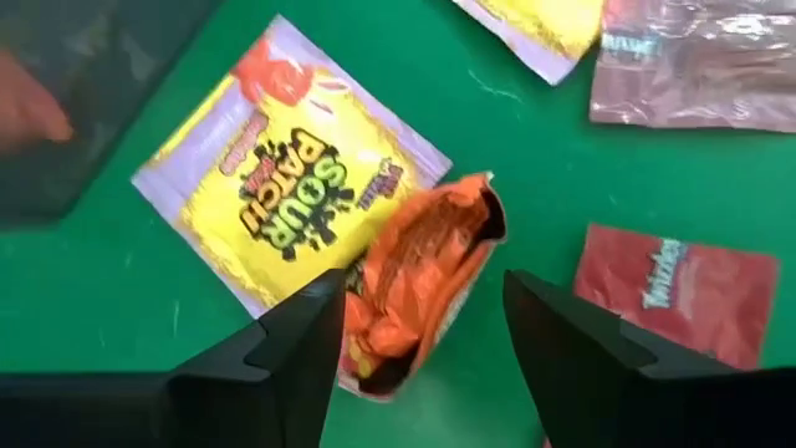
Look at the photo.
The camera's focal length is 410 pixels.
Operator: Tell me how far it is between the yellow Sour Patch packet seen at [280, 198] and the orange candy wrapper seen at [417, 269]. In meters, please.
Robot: Approximately 0.052 meters
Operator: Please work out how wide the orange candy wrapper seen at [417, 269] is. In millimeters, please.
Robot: Approximately 35 millimeters
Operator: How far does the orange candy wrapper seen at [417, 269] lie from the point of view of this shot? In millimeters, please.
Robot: Approximately 127 millimeters
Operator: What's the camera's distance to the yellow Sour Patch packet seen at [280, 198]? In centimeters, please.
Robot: Approximately 13.7 centimeters
